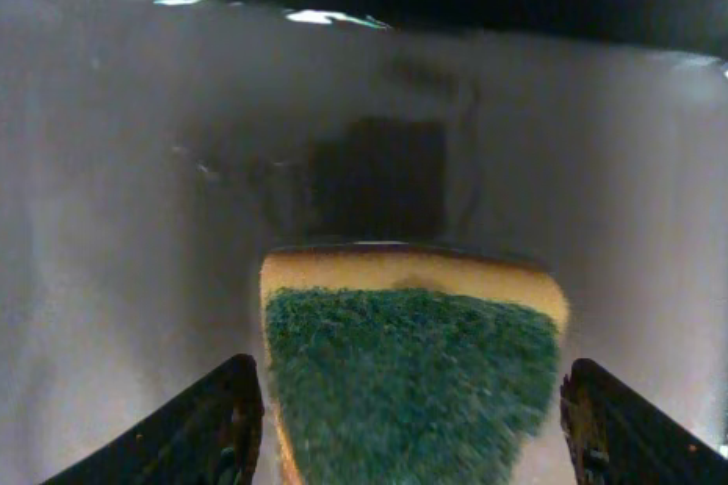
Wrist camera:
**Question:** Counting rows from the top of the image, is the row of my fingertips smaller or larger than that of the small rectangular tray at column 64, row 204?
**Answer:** larger

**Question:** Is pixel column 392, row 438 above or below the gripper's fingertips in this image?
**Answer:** below

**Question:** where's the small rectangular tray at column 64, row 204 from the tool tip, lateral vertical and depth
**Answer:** left 7.0 cm, up 2.7 cm and forward 2.1 cm

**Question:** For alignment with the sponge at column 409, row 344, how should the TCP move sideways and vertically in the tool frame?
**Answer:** right 0.0 cm and up 1.4 cm

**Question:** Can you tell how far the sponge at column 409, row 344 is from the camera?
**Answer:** ~8.5 cm

